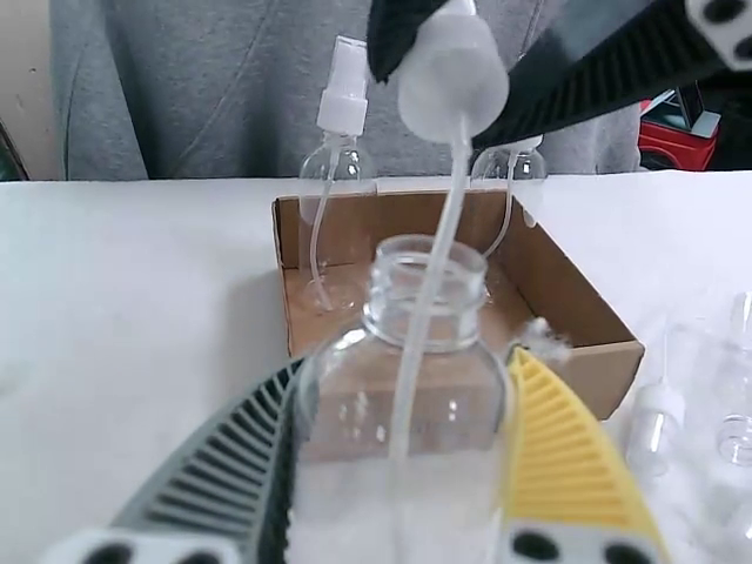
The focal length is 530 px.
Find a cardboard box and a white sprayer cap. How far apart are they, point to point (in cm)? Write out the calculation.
Cardboard box: pixel (538, 282), depth ≈ 33.8 cm
White sprayer cap: pixel (343, 106), depth ≈ 26.6 cm
Offset in the image plane ≈ 14.9 cm
Depth offset = 33.8 - 26.6 = 7.2 cm
Straight-line distance = √(offset in the image plane² + depth offset²) = √(14.9² + 7.2²) = 16.5 cm
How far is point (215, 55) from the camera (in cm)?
45.1
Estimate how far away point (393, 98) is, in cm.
45.6
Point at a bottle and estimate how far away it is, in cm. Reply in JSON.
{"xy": [337, 169], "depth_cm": 29.1}
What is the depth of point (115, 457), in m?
0.268
